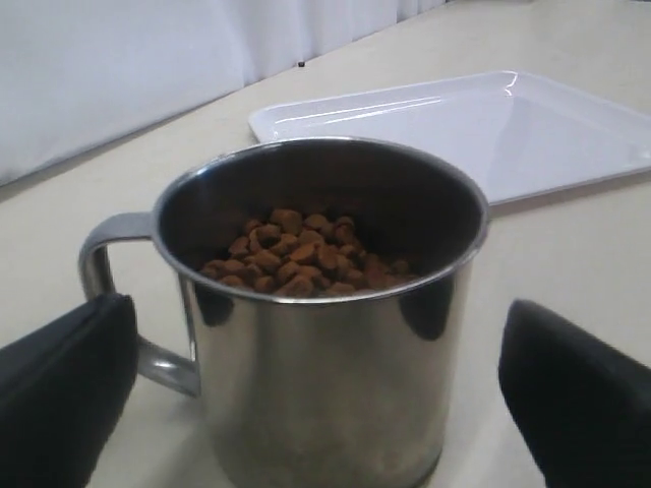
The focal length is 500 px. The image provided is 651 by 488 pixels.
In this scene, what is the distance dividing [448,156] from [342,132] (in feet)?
0.26

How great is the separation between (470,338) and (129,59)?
12.16 inches

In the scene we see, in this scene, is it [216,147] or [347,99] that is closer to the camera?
[216,147]

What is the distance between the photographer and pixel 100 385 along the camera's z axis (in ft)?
0.34

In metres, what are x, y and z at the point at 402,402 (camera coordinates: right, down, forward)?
(0.018, 0.042, 0.117)

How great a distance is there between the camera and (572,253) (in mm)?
233

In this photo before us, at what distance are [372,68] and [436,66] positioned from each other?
66 millimetres

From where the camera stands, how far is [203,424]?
0.16 meters

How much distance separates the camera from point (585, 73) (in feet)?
1.57

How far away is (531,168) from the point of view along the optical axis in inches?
11.99

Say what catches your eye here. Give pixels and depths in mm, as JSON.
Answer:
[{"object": "looped handle", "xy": [103, 259], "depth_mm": 141}]

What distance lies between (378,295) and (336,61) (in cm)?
48.8

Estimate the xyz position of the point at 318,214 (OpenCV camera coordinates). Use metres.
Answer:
(-0.001, -0.002, 0.169)

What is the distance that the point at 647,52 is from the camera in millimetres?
537

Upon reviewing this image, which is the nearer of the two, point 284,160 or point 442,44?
point 284,160

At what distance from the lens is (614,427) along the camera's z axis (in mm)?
79

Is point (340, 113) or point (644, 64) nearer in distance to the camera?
point (340, 113)

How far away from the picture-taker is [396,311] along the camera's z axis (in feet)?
0.33
